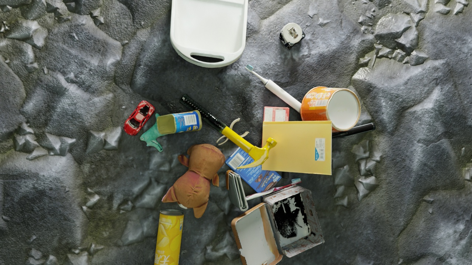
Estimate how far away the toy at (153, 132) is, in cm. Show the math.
Edges: (158, 114), (141, 140)
Physical span ≈ 9.1 cm
Span in pixels = √((158 - 141)² + (140 - 114)²) = 31 px
Focal length ≈ 340 px
Distance from the camera = focal length · physical span / span in pixels = 340 · 9.1 / 31 = 99.8 cm
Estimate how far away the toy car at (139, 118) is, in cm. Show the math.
Edges: (150, 103), (126, 133)
Physical span ≈ 10.7 cm
Span in pixels = √((150 - 126)² + (133 - 103)²) = 38 px
Distance from the camera = focal length · physical span / span in pixels = 340 · 10.7 / 38 = 95.7 cm
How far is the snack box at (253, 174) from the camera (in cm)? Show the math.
Edges: (233, 152), (272, 187)
Physical span ≈ 15.7 cm
Span in pixels = √((272 - 233)² + (187 - 152)²) = 52 px
Distance from the camera = focal length · physical span / span in pixels = 340 · 15.7 / 52 = 102.7 cm
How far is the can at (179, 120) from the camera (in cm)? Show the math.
Edges: (157, 126), (201, 119)
Physical span ≈ 12.3 cm
Span in pixels = √((201 - 157)² + (126 - 119)²) = 45 px
Distance from the camera = focal length · physical span / span in pixels = 340 · 12.3 / 45 = 92.9 cm
